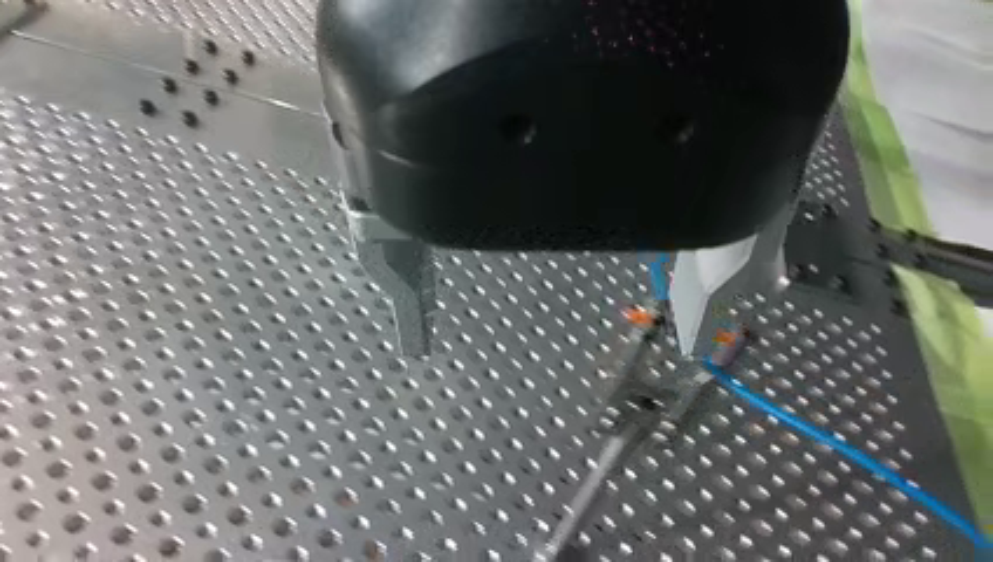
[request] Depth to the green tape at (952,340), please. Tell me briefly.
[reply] Depth: 0.478 meters.
